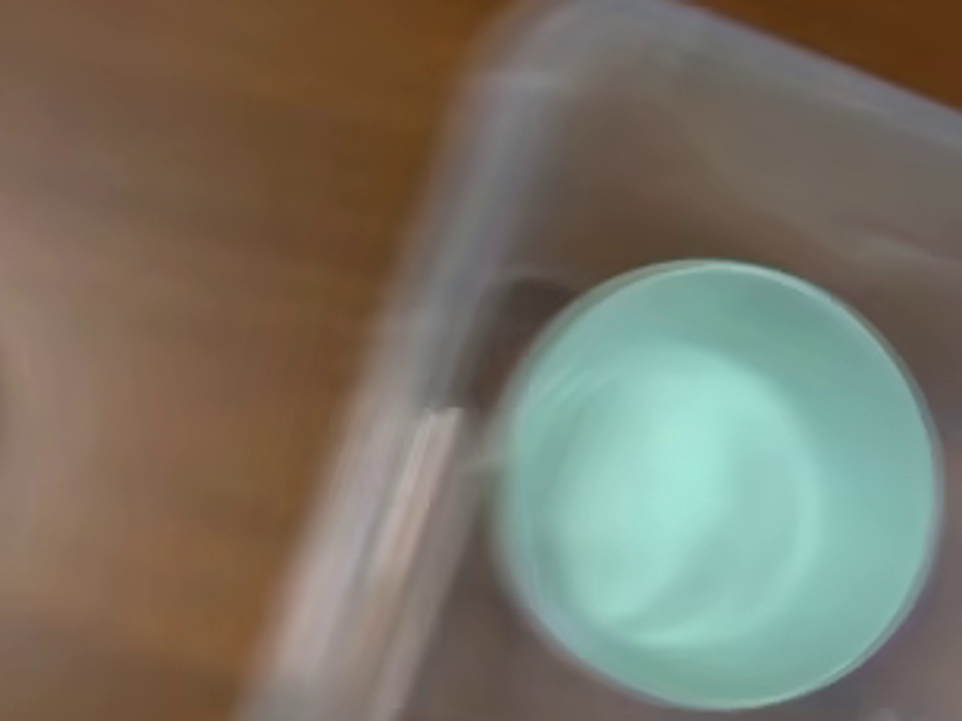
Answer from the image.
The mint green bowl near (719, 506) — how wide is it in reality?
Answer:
roughly 12.2 centimeters
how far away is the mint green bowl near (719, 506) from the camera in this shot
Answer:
Roughly 31.1 centimeters.
